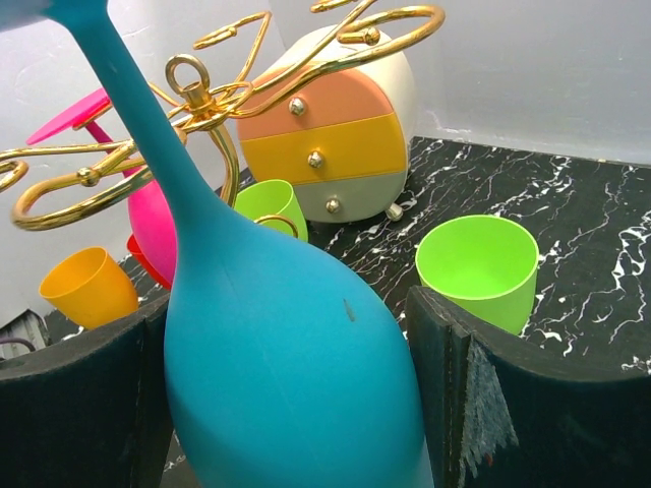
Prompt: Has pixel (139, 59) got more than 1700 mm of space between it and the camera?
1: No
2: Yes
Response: 1

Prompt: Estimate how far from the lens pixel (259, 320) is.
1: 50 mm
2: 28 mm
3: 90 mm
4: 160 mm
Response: 3

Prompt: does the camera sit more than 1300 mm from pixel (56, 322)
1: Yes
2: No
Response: 2

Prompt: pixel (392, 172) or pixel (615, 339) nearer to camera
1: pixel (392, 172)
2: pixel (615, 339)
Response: 2

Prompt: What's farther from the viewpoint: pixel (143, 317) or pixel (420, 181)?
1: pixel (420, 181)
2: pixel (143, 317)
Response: 1

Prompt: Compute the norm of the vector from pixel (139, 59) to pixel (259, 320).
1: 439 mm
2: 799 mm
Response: 2

